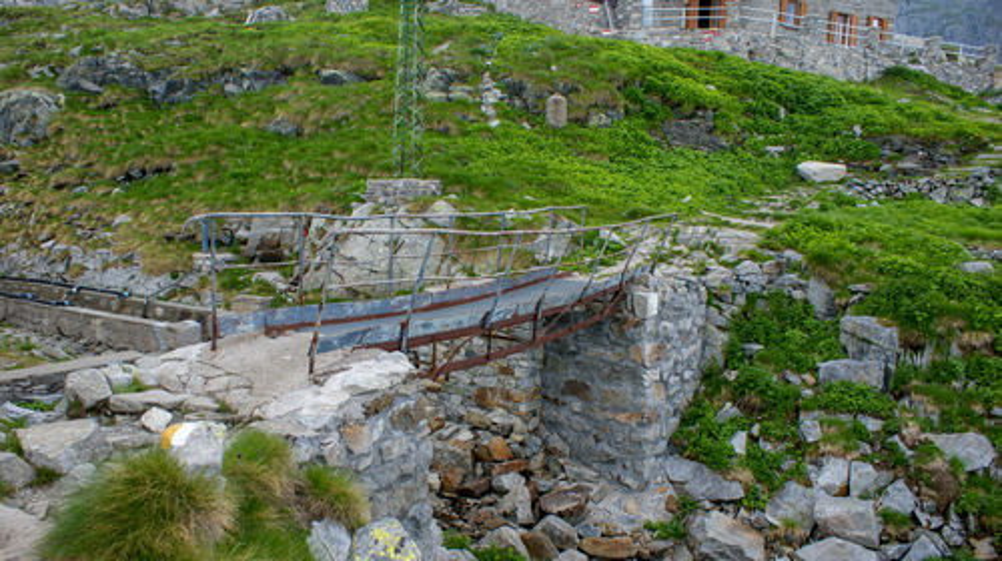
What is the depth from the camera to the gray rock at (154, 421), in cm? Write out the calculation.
Edges: (143, 413), (168, 426)
Physical size across the view ≈ 22.1 cm
Size in pixels = sqrt((168 - 143)^2 + (426 - 413)^2) = 28 px
Focal length ≈ 620 px
Distance from the camera = focal length * physical size / size in pixels = 620 * 22.1 / 28 = 489.4 cm
